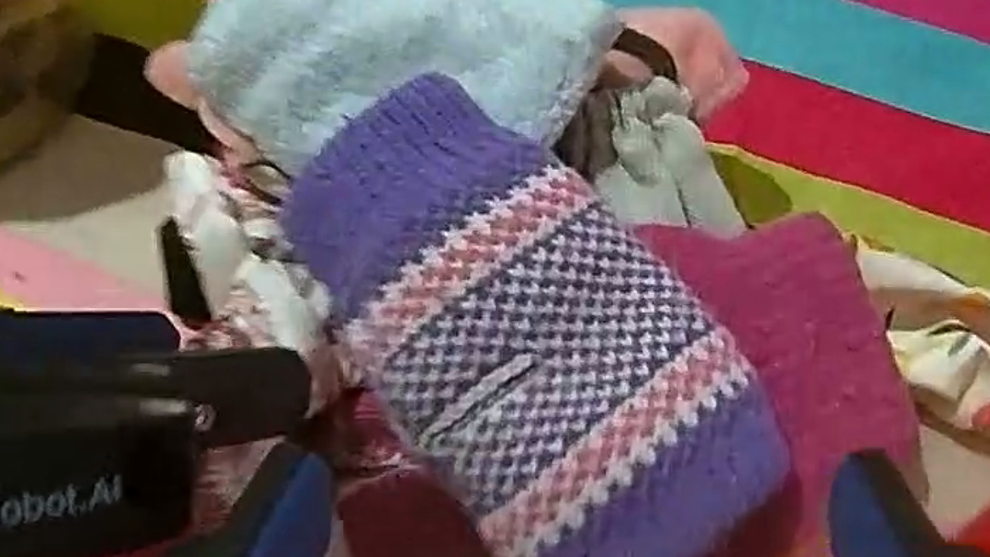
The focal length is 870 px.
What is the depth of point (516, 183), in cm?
19.9
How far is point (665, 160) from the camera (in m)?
0.243
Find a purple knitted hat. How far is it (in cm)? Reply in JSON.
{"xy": [565, 380], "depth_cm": 18.5}
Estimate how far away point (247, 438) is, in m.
0.160
